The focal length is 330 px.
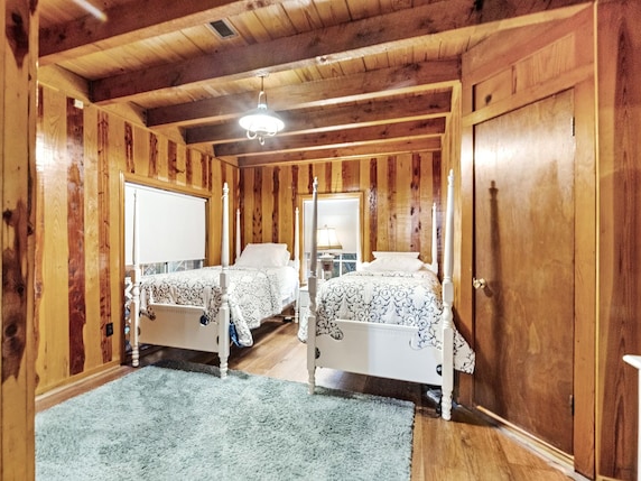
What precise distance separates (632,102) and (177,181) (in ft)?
12.4

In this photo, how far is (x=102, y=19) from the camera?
1862 mm

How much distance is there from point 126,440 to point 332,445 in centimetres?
117

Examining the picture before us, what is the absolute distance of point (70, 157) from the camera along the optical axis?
2582mm

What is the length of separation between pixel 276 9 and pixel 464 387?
2.69 meters

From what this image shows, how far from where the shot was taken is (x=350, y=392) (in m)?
2.46

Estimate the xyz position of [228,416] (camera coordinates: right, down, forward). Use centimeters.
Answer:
(-60, 113, 208)

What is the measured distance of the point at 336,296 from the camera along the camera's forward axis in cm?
251

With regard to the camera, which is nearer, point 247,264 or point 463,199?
point 463,199

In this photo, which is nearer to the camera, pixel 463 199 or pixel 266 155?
pixel 463 199

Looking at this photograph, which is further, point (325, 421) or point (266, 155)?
point (266, 155)

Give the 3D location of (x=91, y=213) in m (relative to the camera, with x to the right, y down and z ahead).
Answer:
(-1.98, -0.23, 2.75)

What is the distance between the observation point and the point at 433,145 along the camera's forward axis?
416 centimetres

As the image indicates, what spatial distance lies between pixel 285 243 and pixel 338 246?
40.3 inches

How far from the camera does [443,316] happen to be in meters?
2.20

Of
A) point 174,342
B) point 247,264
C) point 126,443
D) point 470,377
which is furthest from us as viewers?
point 247,264

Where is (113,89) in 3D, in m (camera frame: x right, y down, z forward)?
(-1.71, -1.25, 2.65)

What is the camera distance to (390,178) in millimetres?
4474

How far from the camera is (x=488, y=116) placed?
2133 millimetres

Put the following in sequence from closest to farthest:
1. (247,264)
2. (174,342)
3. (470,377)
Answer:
(470,377)
(174,342)
(247,264)

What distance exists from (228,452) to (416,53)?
9.26 ft

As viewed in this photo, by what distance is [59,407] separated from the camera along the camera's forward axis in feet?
7.04

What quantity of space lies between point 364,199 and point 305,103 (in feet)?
6.50
